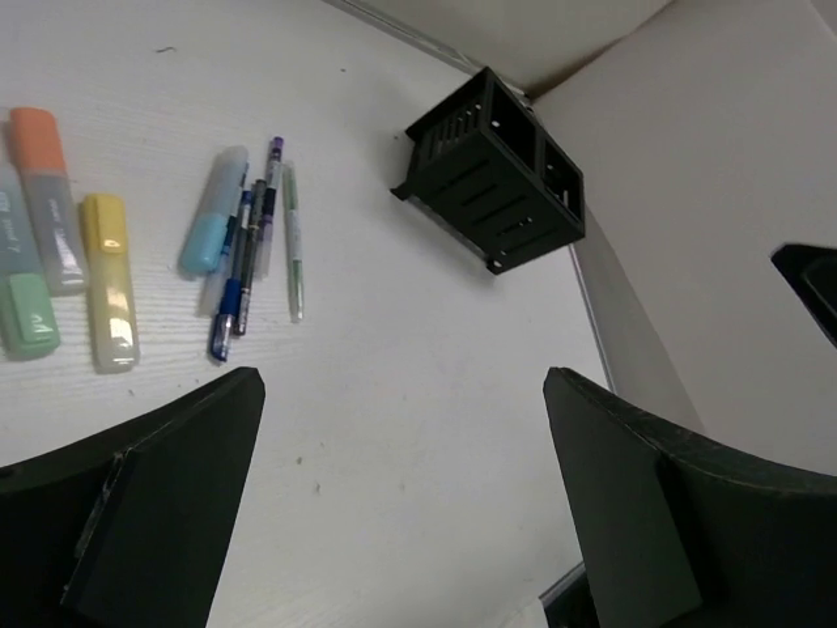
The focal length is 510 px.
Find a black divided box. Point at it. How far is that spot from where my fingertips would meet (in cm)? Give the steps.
Where the fingertips would meet: at (402, 377), depth ≈ 14.9 cm
Black divided box: at (495, 169), depth ≈ 51.6 cm
Ahead = object depth − fingertip depth = 51.6 − 14.9 = 36.7 cm
Right of the fingertips ≈ 7.9 cm
Down from the fingertips ≈ -16.9 cm
Total distance = √(ahead² + right² + down²) = √(36.7² + 7.9² + (-16.9)²) = 41.2 cm
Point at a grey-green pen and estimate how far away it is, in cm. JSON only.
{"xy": [294, 241], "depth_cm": 44.6}
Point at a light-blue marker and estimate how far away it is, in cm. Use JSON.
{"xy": [215, 209], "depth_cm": 38.9}
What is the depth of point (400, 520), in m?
0.449
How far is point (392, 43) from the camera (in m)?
0.651
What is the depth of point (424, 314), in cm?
54.8
